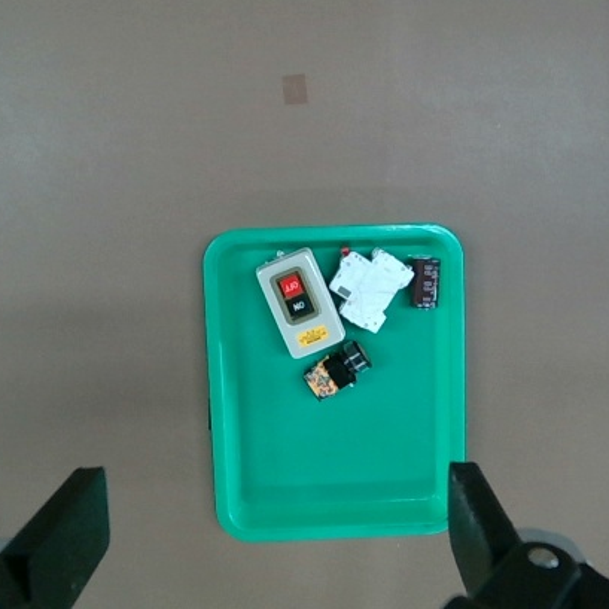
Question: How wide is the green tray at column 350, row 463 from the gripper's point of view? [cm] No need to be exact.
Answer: 26 centimeters, roughly.

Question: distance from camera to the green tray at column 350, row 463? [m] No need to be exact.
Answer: About 0.63 meters from the camera.

